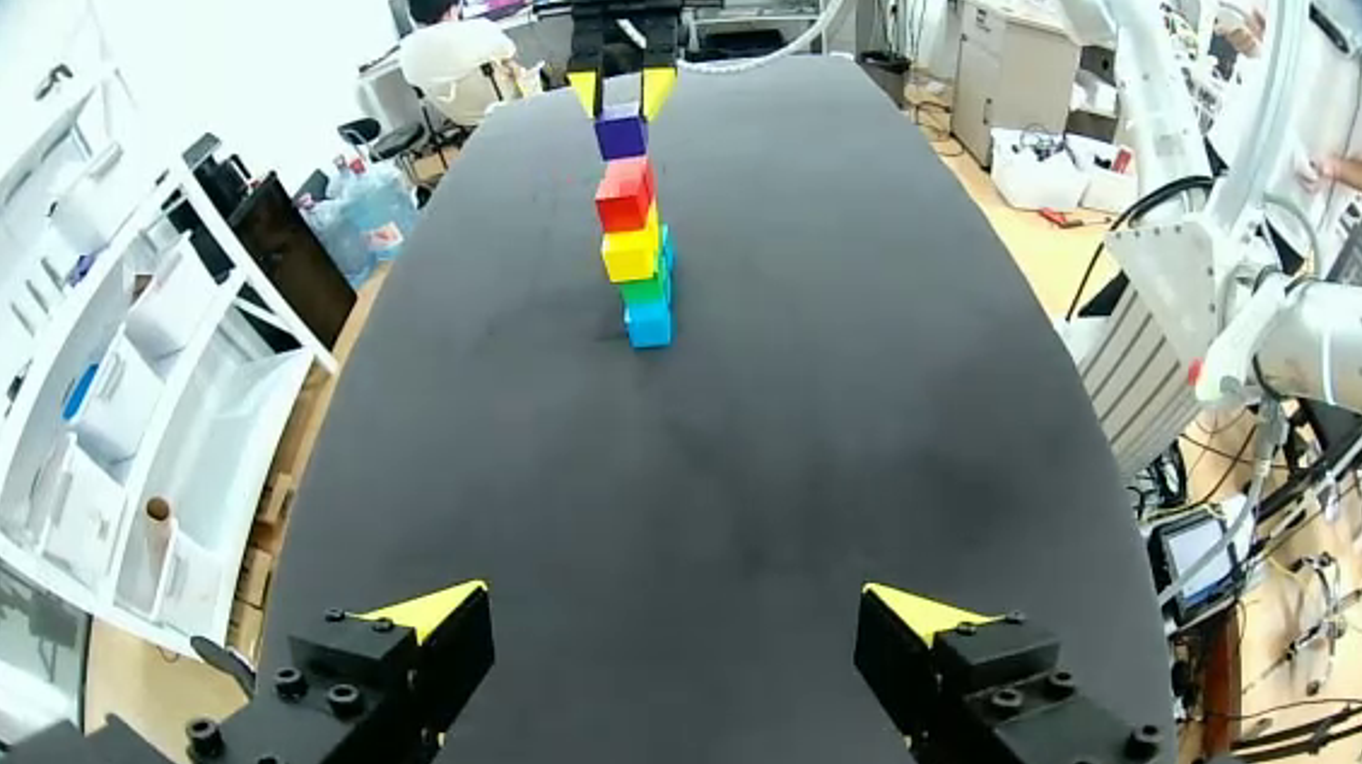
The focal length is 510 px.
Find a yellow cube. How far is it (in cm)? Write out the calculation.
Location: (630, 251)
Opposite edges: (600, 248), (660, 240)
Apparent size = √((660 − 600)² + (248 − 240)²) = 61 px
Real size ≈ 4.3 cm
Depth = focal length × real size / apparent size = 510 × 4.3 / 61 = 36.0 cm
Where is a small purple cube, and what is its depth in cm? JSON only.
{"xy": [618, 128], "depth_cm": 30.6}
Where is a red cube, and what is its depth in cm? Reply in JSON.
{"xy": [625, 196], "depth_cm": 32.3}
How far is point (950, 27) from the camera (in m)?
1.652
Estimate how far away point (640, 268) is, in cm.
34.9
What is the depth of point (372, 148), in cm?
199.4
